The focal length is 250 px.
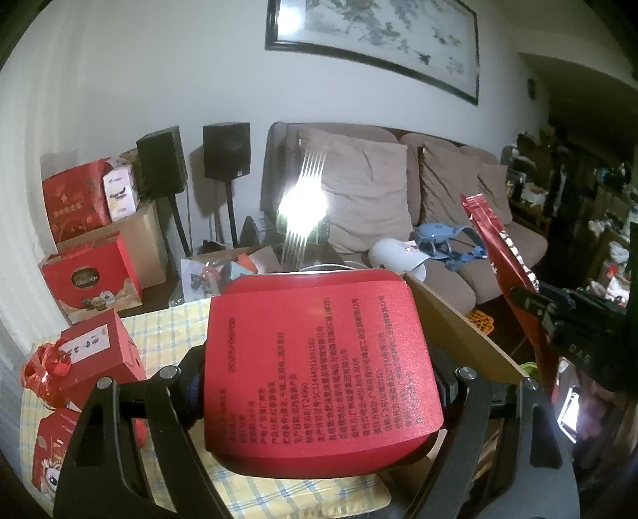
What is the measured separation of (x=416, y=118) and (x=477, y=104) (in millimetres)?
812

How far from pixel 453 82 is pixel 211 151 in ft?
5.531

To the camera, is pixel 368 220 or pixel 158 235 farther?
pixel 368 220

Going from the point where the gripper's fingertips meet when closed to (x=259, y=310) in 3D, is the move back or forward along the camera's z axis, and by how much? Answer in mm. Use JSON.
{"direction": "back", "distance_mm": 51}

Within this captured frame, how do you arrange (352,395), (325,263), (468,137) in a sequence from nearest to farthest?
(352,395), (325,263), (468,137)

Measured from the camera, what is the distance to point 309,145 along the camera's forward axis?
907 millimetres

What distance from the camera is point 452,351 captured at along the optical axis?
1.315ft

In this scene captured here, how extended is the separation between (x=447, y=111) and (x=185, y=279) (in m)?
1.858

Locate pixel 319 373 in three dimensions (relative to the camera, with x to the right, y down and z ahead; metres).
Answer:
(0.001, 0.034, 0.067)

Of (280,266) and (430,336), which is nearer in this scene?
(430,336)

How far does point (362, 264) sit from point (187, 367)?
864 millimetres

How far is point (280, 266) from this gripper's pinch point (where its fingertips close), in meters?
0.745

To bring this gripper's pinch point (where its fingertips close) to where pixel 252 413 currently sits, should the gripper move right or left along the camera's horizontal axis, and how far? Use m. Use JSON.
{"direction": "left", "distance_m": 0.018}

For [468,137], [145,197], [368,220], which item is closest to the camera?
[145,197]

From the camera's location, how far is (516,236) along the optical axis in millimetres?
1280

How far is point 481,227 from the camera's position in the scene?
0.625ft

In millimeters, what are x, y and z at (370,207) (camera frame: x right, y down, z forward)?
(219, -202, 978)

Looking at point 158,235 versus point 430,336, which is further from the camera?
point 158,235

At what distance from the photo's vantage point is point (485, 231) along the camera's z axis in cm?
19.0

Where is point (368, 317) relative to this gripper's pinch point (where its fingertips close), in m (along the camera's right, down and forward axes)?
(0.017, -0.015, -0.053)

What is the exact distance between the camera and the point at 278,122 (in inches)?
39.83

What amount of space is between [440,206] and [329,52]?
0.993 meters

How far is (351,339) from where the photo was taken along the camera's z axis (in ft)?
0.241

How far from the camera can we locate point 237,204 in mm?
1131

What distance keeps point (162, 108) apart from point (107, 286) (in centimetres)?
75.7

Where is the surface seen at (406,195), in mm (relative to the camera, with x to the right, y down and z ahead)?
(458, -311, 1164)

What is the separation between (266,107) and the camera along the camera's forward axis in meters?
0.958
